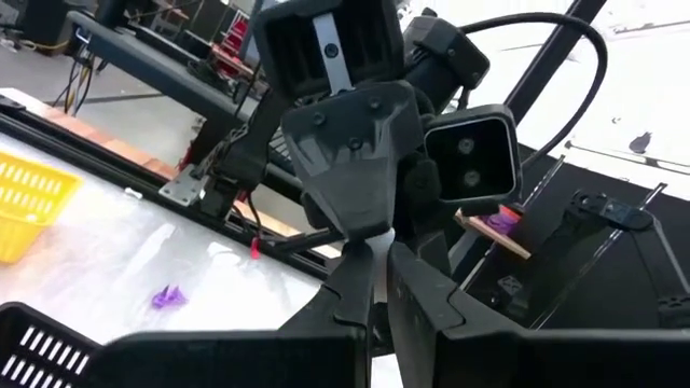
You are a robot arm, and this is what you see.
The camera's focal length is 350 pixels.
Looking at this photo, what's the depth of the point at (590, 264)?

About 182.8 centimetres.

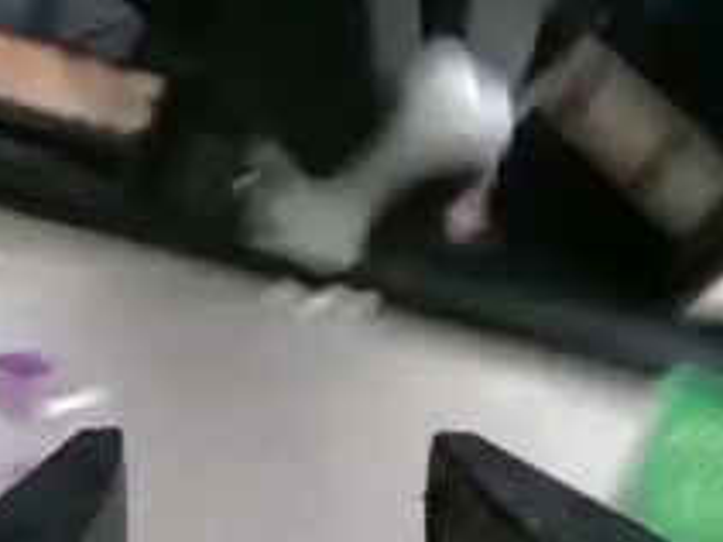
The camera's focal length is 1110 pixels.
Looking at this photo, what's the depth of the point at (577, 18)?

About 16.4 centimetres.

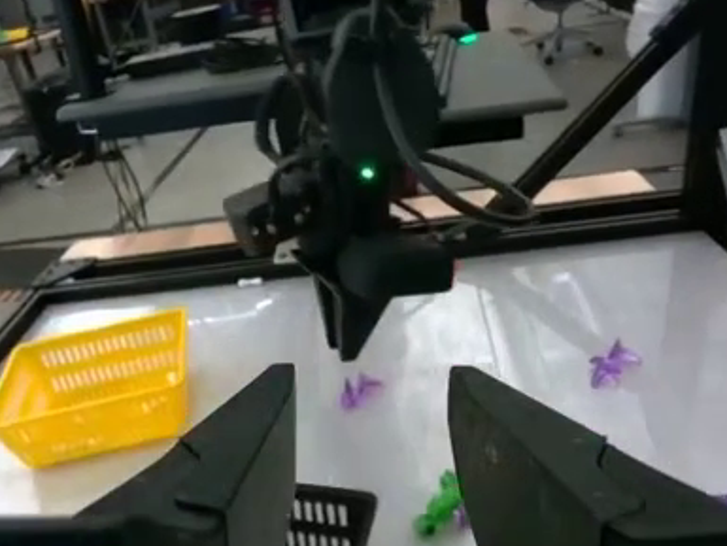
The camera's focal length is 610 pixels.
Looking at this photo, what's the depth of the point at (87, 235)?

About 294.5 centimetres.

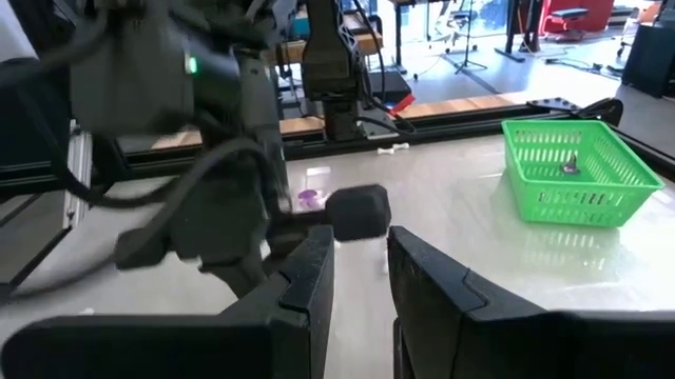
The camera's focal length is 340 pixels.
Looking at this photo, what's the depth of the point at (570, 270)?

About 29.5 centimetres.

